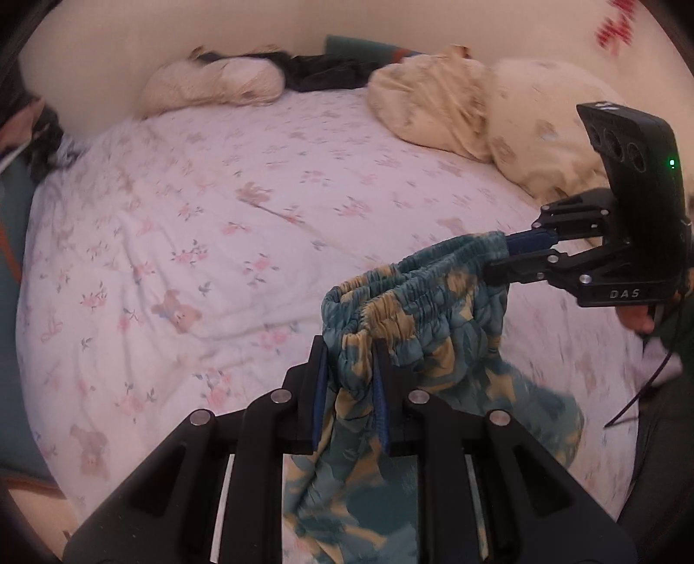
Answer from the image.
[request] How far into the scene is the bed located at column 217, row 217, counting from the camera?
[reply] 363mm.
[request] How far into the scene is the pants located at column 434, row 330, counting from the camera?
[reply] 159mm.
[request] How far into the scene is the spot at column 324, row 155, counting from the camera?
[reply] 493mm.
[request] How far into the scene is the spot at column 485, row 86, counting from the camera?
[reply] 472mm.
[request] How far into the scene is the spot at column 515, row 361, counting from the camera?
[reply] 289mm.
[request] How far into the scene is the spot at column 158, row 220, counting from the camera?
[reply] 344mm.
